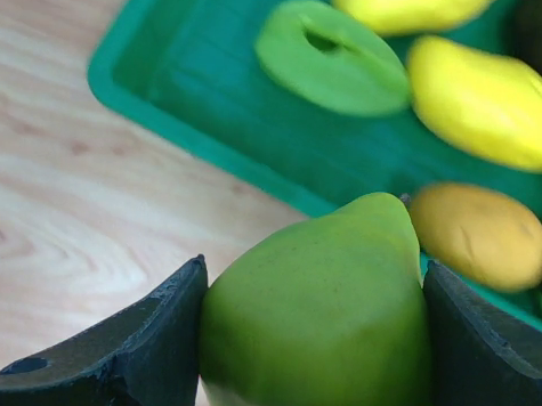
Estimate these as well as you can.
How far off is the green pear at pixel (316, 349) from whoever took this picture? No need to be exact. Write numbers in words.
four inches
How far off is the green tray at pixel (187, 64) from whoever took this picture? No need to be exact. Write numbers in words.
thirteen inches
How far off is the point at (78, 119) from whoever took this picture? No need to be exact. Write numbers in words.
twelve inches
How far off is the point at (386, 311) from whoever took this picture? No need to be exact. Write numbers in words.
five inches
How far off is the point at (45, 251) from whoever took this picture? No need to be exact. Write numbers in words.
twelve inches
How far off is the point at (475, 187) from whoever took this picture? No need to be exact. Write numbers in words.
eleven inches
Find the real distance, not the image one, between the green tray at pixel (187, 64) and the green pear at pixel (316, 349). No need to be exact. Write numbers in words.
ten inches
